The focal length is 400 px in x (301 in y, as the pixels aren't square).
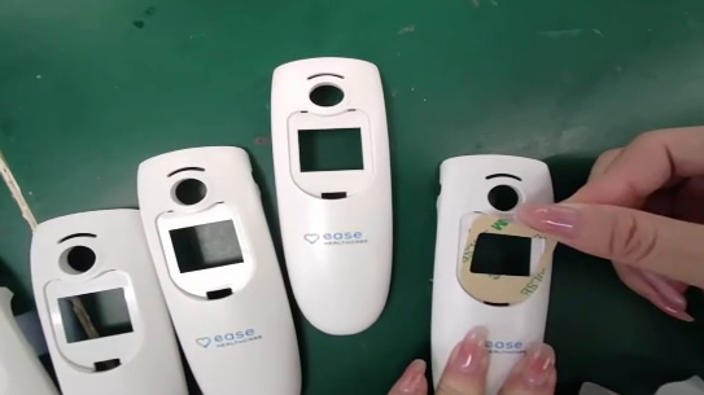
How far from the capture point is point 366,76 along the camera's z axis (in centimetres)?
14.9

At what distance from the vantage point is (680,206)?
0.14 m

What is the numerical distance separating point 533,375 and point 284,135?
13.7cm

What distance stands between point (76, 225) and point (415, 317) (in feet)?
0.44

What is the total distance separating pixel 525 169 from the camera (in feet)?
0.49

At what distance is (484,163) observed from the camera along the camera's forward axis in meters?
0.15

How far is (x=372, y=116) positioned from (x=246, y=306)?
101 millimetres

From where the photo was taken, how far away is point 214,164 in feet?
0.48

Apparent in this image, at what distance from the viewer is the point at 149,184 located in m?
0.15

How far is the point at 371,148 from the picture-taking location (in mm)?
147

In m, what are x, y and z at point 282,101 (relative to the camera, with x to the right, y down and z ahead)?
(-0.025, -0.047, 0.146)

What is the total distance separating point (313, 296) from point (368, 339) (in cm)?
3.4

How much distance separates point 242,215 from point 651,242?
0.406ft

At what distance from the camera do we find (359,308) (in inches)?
5.94

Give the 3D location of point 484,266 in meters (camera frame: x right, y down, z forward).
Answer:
(0.053, 0.036, 0.163)

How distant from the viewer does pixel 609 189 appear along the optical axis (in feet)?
0.40

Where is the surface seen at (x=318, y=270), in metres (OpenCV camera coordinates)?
(-0.012, 0.035, 0.150)
